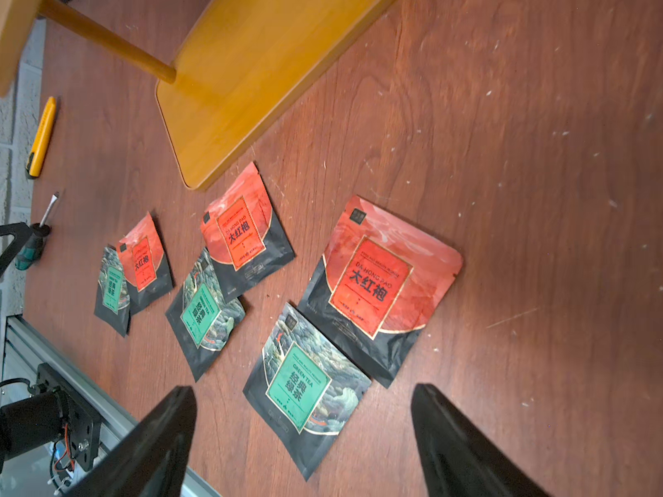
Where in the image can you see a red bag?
(380, 280)

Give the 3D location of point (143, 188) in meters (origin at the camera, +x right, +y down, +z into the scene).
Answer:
(-0.218, -0.065, 0.302)

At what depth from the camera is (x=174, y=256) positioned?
28.0 cm

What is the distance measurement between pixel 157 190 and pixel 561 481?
1.234ft

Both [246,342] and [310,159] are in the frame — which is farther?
[246,342]

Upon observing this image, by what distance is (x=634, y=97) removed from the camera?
0.461 ft

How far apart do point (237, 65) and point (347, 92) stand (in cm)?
10.4

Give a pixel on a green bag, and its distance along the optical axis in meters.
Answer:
(304, 388), 0.209 meters

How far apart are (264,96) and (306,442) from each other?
0.824 feet

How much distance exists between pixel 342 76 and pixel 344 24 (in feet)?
0.100

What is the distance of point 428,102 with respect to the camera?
0.578 ft

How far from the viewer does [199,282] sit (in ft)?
0.849

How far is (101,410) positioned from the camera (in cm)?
33.6

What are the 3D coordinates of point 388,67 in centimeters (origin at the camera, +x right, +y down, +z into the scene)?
(3.6, -11.2, 18.6)

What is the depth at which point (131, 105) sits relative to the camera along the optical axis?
0.314 metres

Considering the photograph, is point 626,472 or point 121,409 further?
point 121,409

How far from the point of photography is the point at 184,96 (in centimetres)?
25.7

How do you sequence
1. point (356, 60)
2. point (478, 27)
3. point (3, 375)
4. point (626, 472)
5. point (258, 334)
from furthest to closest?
1. point (3, 375)
2. point (258, 334)
3. point (356, 60)
4. point (478, 27)
5. point (626, 472)

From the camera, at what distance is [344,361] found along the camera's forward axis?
0.199m
